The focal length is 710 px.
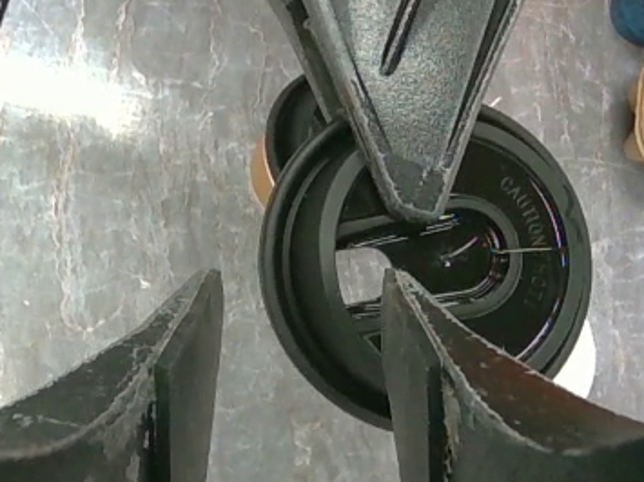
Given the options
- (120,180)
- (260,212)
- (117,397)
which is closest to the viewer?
(117,397)

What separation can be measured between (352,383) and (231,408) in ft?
0.905

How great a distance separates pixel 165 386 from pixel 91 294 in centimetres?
34.3

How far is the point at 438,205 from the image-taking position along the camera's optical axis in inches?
6.58

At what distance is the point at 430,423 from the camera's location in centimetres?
9.2

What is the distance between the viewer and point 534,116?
0.526m

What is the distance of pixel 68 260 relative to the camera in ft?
1.352

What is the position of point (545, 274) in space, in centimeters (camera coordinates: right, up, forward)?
(5.6, -0.8, 17.9)

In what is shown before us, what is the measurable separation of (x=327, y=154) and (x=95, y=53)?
0.297 m

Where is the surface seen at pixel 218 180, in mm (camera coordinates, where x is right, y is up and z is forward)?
(-65, 39, 445)

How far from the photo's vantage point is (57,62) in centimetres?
41.7

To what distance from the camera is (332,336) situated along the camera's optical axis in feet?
0.563

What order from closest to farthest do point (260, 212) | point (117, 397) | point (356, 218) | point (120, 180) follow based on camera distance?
point (117, 397)
point (356, 218)
point (120, 180)
point (260, 212)

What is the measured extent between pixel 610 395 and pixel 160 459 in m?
0.505

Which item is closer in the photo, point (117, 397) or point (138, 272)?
point (117, 397)

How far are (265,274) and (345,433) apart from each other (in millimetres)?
308

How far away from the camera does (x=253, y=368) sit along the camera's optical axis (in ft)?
1.455

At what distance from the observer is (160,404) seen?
0.089 metres

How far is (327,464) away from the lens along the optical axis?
455 mm

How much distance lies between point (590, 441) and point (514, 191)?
0.116 meters

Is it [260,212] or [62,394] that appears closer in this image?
[62,394]

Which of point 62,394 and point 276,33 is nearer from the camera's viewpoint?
point 62,394

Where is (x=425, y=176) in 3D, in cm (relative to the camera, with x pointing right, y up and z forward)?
(2.4, 1.5, 16.7)
